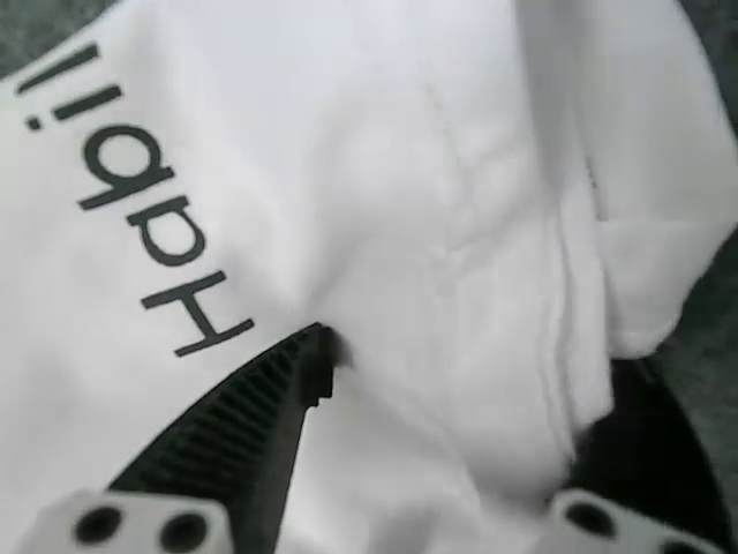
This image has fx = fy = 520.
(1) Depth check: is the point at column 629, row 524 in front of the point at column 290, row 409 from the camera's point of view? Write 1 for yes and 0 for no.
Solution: 1
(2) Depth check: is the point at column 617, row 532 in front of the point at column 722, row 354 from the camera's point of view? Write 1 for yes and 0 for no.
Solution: 1
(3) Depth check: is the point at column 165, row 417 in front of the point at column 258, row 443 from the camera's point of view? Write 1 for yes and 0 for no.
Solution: 0
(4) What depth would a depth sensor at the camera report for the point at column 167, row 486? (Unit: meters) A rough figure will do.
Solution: about 0.08 m
